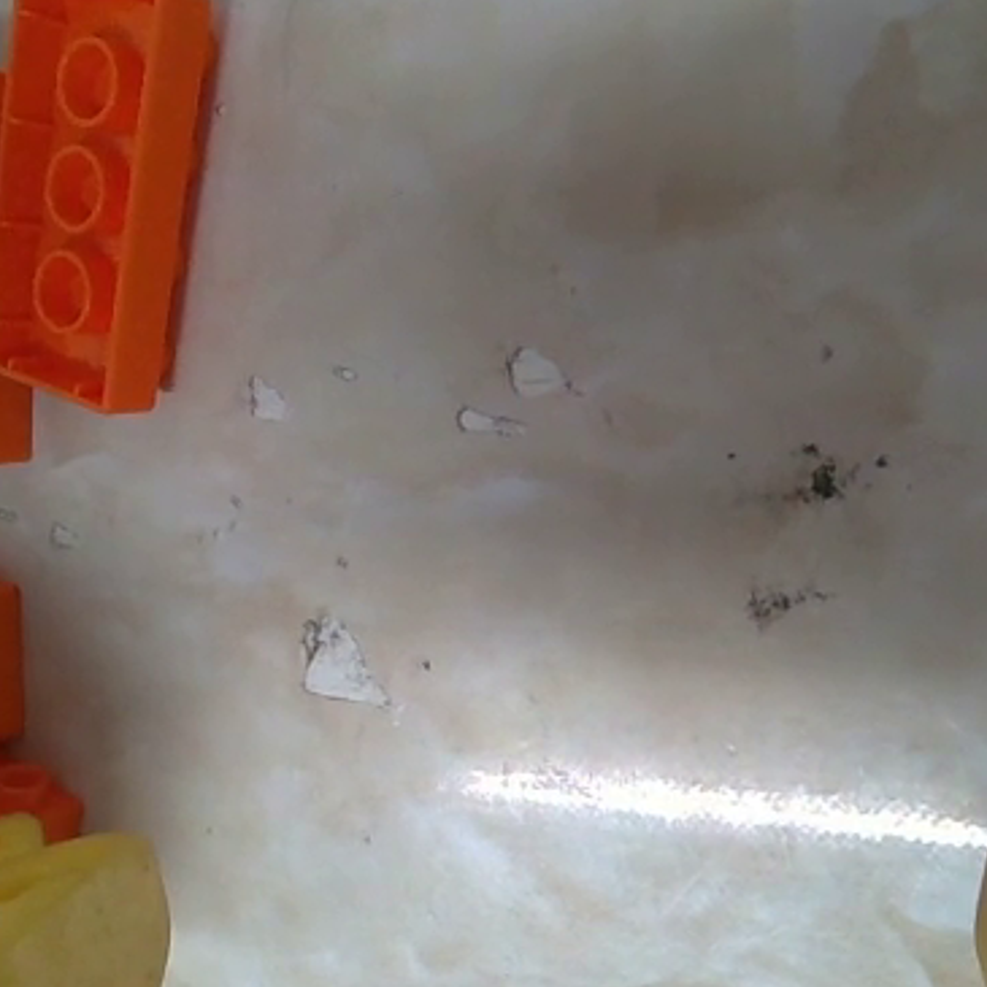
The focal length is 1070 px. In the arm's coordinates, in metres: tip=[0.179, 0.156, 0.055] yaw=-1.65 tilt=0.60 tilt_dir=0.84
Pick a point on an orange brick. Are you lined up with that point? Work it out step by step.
Orange brick: pixel (112, 47)
Spot straight below the gripper: (747, 728)
Gap right in the image ≈ -0.093 m
Gap up in the image ≈ 0.094 m
Image right, in the arm's axes = (cos(yaw), sin(yaw)) = (cos(-1.65), sin(-1.65)) = (-0.079, -0.997)
Image up, in the arm's axes = (-sin(yaw), cos(yaw)) = (0.997, -0.079)
Move = gap right × image right + gap up × image up = -0.093 × (-0.079, -0.997) + 0.094 × (0.997, -0.079) = (0.101, 0.085) m
Target = tip + move = (0.179, 0.156) + (0.101, 0.085) = (0.280, 0.241) m
Length of the move = √(0.101² + 0.085²) = 0.132 m
Lined up (within 0.02 m)? 0.132 ≥ 0.02, so no
